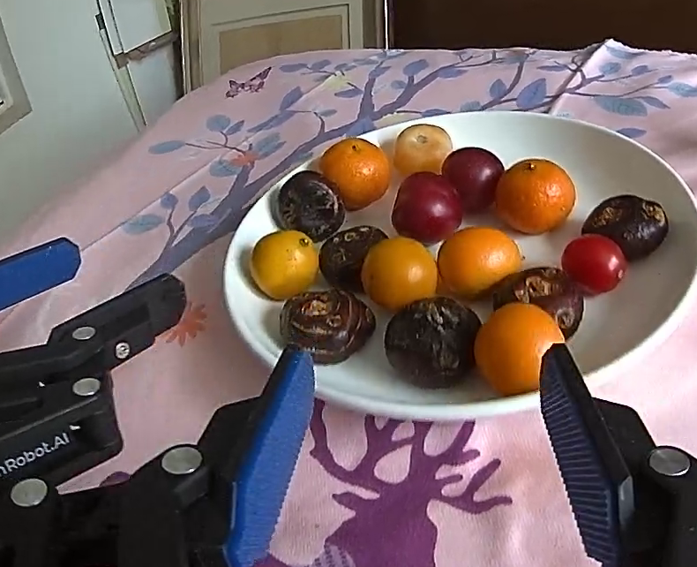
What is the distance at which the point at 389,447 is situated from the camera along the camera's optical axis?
0.225 m

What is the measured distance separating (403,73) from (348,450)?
415mm

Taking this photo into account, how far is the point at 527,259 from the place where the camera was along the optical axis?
28.7 cm

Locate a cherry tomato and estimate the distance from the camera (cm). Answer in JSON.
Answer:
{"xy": [593, 261], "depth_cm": 23.8}

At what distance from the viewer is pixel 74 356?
0.439 feet

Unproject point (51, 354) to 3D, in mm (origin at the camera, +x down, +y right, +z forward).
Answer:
(21, -80, 130)

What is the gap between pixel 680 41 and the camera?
84.6 cm

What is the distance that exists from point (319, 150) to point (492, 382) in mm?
288

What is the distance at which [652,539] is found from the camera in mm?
65

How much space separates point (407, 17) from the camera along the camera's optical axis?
111.2 centimetres

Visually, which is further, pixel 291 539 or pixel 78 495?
pixel 291 539

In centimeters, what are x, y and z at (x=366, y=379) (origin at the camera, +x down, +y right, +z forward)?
(4.3, 0.8, 24.2)

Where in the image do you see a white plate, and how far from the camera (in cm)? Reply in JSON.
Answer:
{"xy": [677, 200], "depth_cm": 25.2}

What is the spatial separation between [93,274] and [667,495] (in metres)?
0.393

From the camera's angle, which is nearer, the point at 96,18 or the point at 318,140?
the point at 318,140

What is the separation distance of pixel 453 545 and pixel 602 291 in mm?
138

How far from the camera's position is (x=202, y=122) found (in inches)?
22.02

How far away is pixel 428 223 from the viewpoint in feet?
0.961

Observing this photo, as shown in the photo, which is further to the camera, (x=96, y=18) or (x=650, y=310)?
(x=96, y=18)
